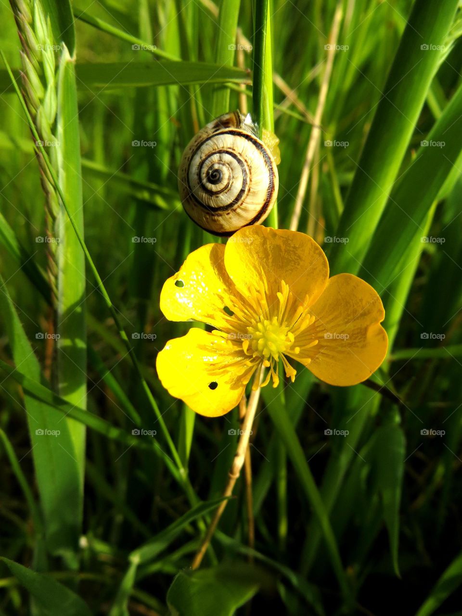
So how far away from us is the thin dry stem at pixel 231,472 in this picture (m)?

0.071m

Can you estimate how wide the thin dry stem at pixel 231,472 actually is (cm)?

0.1cm

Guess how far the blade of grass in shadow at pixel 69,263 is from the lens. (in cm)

7.4cm

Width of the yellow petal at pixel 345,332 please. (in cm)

1.2cm

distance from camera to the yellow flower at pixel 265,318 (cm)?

7.5cm

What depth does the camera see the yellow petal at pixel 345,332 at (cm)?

7.1cm

